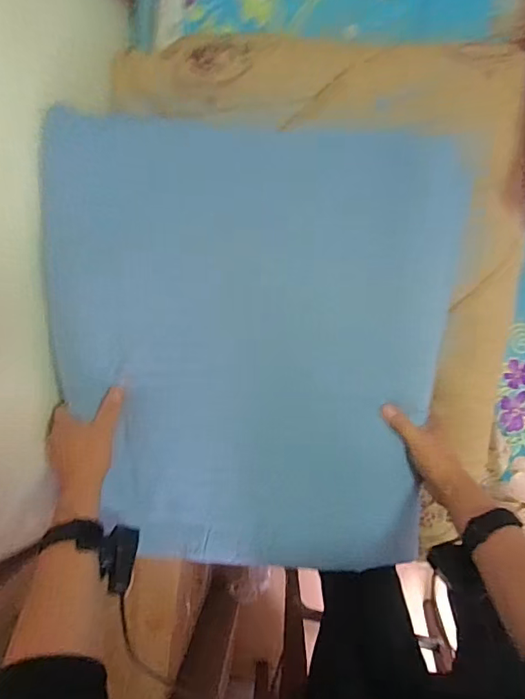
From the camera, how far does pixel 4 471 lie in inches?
23.70

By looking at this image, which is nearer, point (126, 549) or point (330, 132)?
point (126, 549)

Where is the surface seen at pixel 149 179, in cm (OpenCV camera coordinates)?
(-11.9, -17.8, 56.8)

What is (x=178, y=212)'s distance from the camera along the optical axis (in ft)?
1.920

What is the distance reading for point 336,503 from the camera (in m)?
0.608

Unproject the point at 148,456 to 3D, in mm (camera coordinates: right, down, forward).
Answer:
(-140, 139, 621)

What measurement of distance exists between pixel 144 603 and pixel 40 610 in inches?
18.95

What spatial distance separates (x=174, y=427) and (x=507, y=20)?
27.16 inches

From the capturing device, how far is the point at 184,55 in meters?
0.641

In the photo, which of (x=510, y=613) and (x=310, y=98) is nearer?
(x=510, y=613)

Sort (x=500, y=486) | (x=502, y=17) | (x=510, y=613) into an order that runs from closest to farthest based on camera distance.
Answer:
1. (x=510, y=613)
2. (x=502, y=17)
3. (x=500, y=486)

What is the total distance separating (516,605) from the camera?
0.421 meters

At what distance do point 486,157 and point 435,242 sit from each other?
108 millimetres

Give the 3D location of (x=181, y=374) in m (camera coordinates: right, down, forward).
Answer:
(-0.098, 0.036, 0.619)

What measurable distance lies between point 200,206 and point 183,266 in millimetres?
69

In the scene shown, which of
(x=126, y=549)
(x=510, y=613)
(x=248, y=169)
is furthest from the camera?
(x=248, y=169)

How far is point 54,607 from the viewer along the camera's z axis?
42.9 centimetres

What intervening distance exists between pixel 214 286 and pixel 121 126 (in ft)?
0.613

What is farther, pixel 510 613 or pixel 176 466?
pixel 176 466

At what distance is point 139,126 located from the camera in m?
0.559

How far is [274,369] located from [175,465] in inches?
6.85

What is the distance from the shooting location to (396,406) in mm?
581

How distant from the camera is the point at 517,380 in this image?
774 mm
